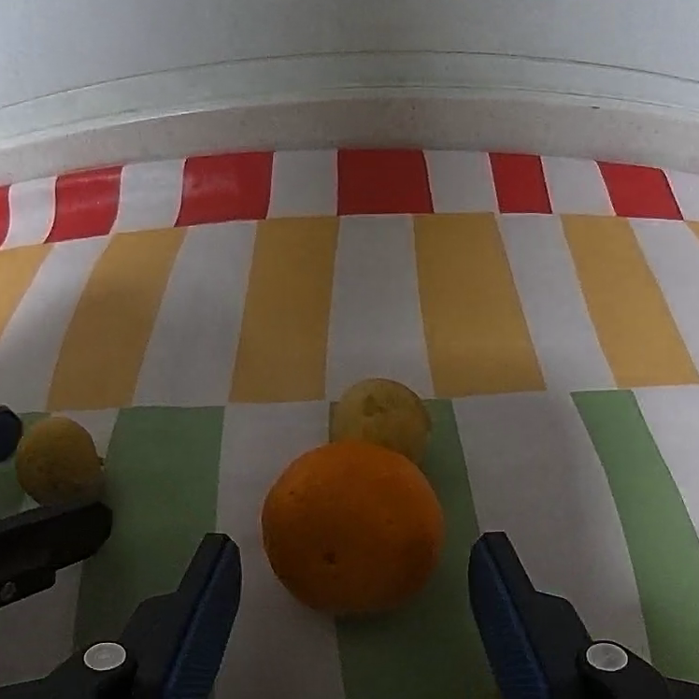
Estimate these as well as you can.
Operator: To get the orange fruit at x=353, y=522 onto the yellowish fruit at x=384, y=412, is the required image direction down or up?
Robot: up
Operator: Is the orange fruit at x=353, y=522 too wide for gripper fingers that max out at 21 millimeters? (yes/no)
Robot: yes
